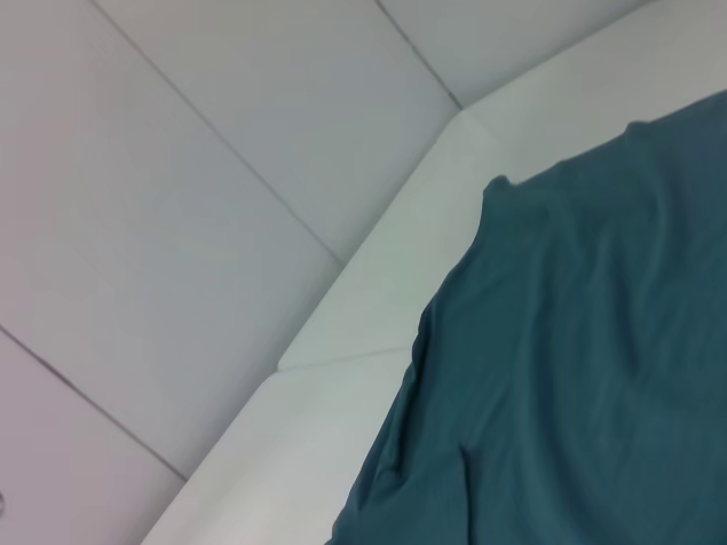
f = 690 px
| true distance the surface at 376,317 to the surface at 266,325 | 24cm |
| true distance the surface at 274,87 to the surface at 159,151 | 21cm |
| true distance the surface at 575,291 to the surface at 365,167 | 63cm |
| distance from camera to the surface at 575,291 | 54cm |
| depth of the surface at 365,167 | 112cm |
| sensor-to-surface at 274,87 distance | 104cm |
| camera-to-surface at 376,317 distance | 81cm |
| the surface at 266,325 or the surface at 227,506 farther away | the surface at 266,325 |
